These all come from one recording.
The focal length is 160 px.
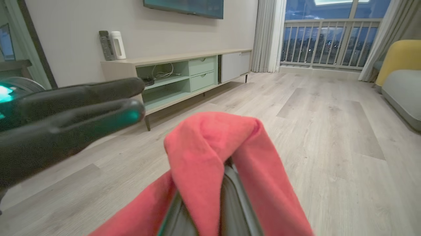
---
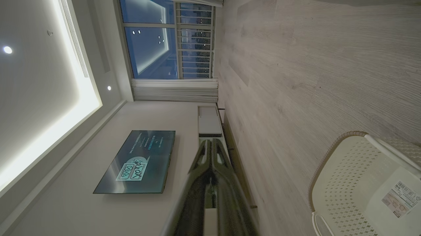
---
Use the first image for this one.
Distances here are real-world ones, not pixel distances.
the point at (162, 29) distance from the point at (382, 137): 6.5 ft.
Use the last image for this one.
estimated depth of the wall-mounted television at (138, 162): 6.5 ft.
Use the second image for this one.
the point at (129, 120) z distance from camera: 10.3 ft.
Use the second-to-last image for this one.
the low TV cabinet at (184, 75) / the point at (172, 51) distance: 1.1 ft.
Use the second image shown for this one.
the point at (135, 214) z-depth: 5.0 ft.
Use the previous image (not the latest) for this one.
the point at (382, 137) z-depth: 3.9 ft.
